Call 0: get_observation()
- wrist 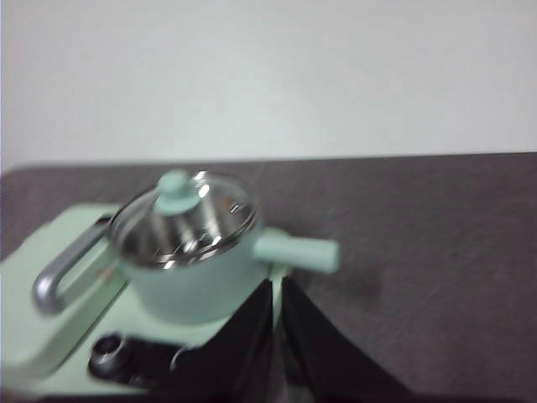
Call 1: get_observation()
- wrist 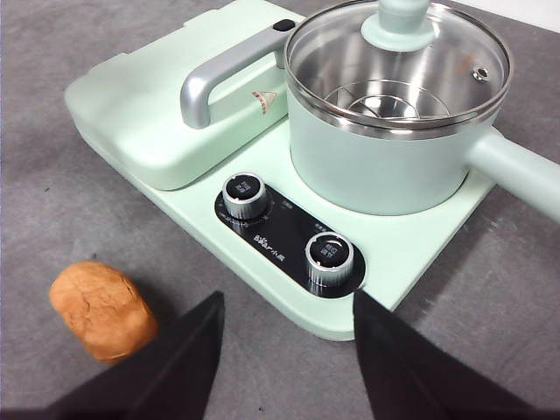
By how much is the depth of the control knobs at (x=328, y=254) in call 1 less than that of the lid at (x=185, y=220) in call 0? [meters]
0.115 metres

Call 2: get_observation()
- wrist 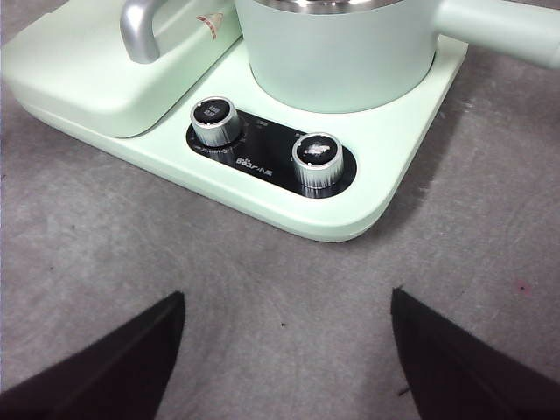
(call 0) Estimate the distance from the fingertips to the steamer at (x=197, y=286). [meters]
0.249 metres

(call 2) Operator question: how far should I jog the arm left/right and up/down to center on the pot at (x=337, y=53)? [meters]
Right 0.032 metres; up 0.074 metres

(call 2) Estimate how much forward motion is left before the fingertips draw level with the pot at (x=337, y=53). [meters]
0.169 metres

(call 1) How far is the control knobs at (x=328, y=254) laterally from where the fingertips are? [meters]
Right 0.027 metres

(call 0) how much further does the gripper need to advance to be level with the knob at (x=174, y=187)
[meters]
0.250 metres

